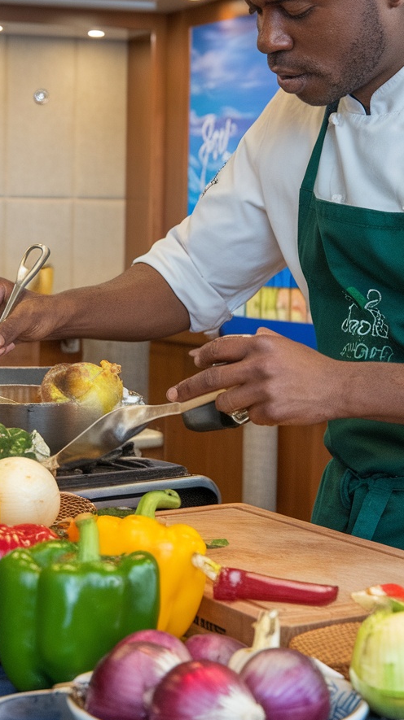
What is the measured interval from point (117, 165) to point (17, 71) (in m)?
0.73

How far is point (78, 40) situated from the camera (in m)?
5.86

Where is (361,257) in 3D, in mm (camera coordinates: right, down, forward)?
(218, -141, 1526)

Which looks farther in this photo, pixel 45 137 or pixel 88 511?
pixel 45 137

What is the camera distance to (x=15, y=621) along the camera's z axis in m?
0.92

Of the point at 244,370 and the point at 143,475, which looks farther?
the point at 143,475

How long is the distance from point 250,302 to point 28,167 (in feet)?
5.26

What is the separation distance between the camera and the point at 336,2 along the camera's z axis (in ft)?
4.61

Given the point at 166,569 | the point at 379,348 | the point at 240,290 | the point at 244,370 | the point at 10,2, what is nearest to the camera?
the point at 166,569

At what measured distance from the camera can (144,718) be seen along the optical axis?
30.8 inches

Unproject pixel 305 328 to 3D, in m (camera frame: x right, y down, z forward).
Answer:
(0.42, -0.13, 4.52)

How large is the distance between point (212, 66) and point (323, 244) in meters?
3.90

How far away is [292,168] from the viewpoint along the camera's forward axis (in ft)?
5.61

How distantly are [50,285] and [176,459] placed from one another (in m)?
1.06

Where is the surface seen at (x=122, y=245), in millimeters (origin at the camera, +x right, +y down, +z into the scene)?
(-437, -632, 6102)

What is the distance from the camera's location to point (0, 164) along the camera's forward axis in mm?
5732

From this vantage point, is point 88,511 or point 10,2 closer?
point 88,511

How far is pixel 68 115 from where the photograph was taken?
231 inches

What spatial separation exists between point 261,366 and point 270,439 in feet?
11.6

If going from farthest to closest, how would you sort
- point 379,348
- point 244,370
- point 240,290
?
1. point 240,290
2. point 379,348
3. point 244,370

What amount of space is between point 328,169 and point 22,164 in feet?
14.3

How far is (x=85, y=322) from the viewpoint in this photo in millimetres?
1834

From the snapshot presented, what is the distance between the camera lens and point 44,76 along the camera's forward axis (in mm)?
5795
